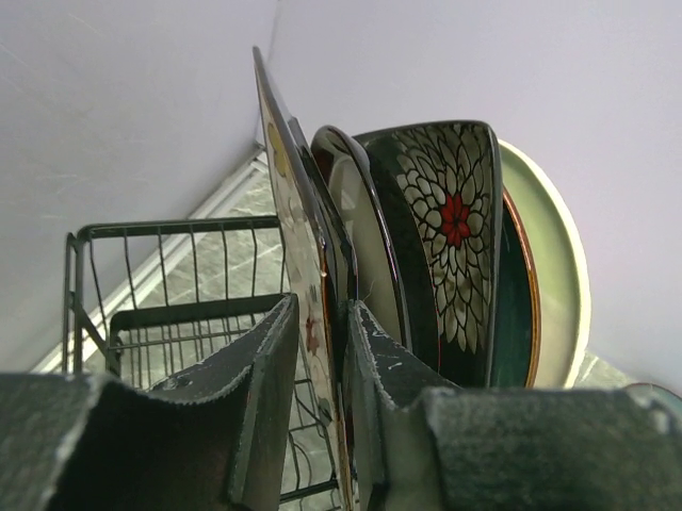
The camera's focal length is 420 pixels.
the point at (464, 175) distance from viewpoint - 21 cm.
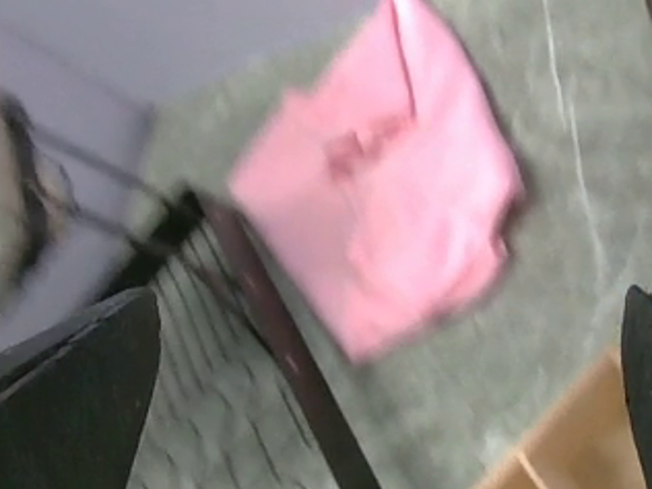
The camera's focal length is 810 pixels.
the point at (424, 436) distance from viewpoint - 55 cm.
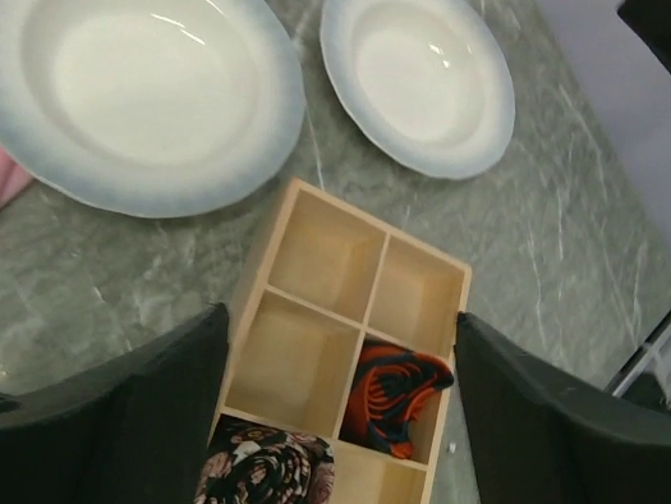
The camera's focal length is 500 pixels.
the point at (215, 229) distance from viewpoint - 36 cm.
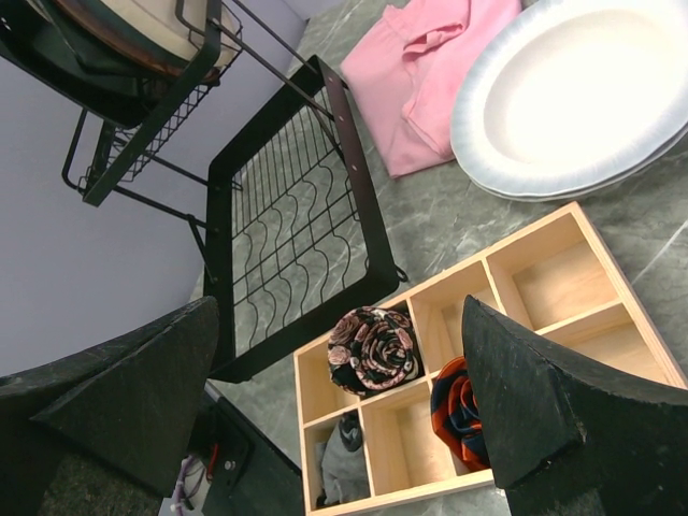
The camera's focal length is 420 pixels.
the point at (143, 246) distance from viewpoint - 76 cm.
